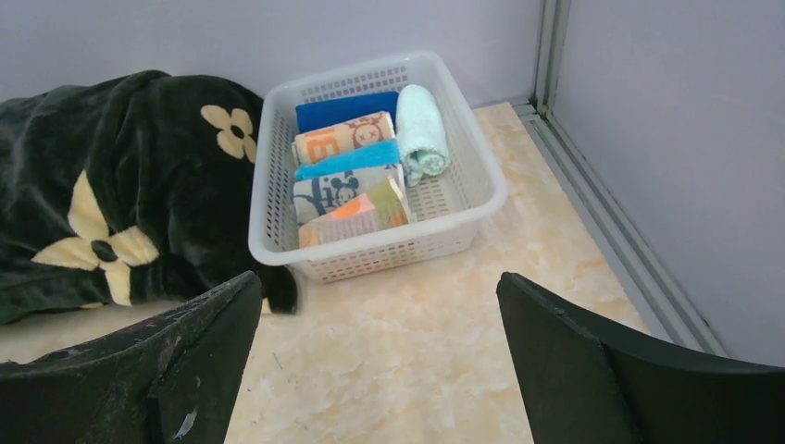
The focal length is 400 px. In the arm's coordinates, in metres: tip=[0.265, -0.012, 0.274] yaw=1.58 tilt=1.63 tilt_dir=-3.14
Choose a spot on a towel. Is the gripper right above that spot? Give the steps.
Towel: pixel (423, 148)
Spot straight below the gripper: below the picture
Error right in the picture ≈ 0.013 m
Error up in the picture ≈ 0.333 m
Picture right, in the arm's axes = (cos(yaw), sin(yaw)) = (cos(1.58), sin(1.58)) = (-0.009, 1.000)
Picture up, in the arm's axes = (-sin(yaw), cos(yaw)) = (-1.000, -0.009)
Move = error right × picture right + error up × picture up = 0.013 × (-0.009, 1.000) + 0.333 × (-1.000, -0.009) = (-0.333, 0.010) m
Goal = tip + move = (0.265, -0.012) + (-0.333, 0.010) = (-0.068, -0.002) m
Length of the move = √((-0.333)² + 0.010²) = 0.333 m
Lined up (within 0.02 m)? 0.333 ≥ 0.02, so no
